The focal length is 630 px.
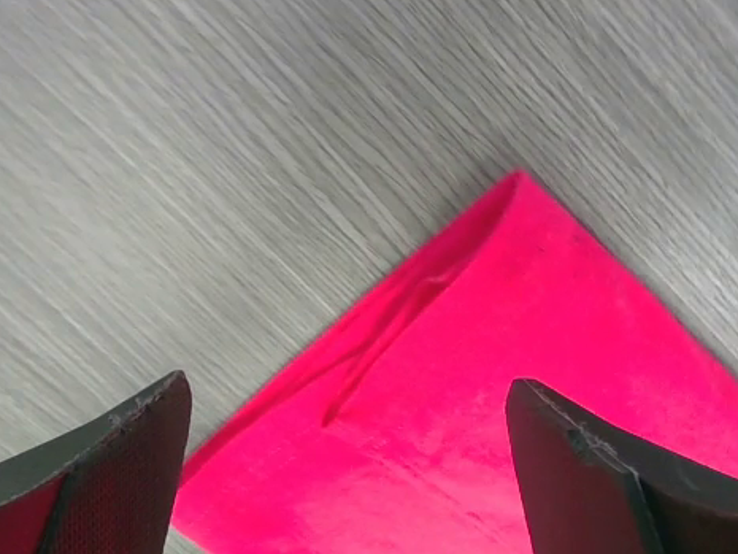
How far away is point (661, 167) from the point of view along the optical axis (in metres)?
0.186

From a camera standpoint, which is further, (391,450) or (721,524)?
(391,450)

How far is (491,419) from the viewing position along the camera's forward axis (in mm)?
218

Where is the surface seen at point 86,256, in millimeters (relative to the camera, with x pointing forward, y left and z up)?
(224, 102, 7)

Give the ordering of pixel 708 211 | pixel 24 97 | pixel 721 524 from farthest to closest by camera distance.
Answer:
pixel 24 97 > pixel 708 211 > pixel 721 524

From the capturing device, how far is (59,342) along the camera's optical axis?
9.30 inches

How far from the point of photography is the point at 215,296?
221mm

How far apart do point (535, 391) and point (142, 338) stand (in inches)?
6.10

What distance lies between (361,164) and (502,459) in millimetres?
115

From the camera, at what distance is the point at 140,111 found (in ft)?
0.674

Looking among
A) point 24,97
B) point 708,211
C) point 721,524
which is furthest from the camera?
point 24,97

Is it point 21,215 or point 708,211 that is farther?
point 21,215

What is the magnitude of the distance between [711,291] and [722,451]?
0.059m

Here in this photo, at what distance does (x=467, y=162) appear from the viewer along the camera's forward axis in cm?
19.4

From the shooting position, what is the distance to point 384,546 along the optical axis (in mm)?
241

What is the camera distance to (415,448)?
0.740 ft

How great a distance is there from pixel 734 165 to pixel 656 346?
60 mm

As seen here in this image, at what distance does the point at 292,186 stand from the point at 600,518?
0.472 ft

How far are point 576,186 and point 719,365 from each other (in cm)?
7.6

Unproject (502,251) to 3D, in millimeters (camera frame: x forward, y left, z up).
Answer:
(200, -42, 8)

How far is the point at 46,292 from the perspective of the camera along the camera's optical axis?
23.1 centimetres

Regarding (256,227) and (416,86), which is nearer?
(416,86)

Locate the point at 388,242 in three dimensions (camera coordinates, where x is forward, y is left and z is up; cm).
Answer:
(20.5, -0.6, 1.1)
